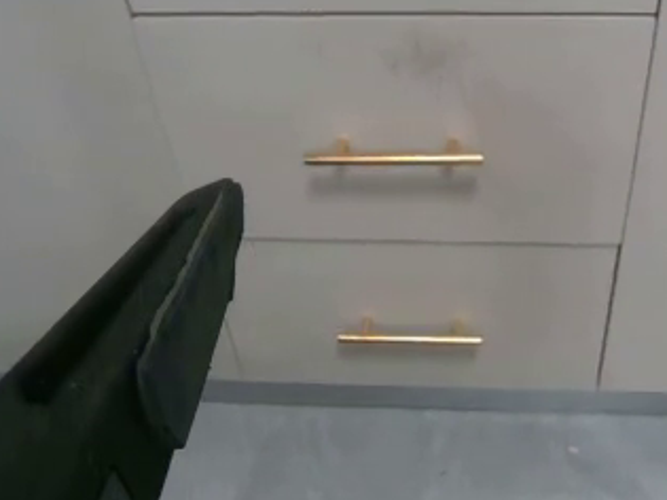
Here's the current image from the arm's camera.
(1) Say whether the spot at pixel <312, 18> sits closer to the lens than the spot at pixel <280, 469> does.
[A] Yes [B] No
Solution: [A] Yes
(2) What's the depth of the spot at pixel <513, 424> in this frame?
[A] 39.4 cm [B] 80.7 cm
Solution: [B] 80.7 cm
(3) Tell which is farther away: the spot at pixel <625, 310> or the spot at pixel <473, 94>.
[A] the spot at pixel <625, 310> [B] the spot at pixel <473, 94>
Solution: [A] the spot at pixel <625, 310>
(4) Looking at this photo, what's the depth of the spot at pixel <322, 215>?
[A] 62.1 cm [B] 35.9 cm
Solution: [A] 62.1 cm
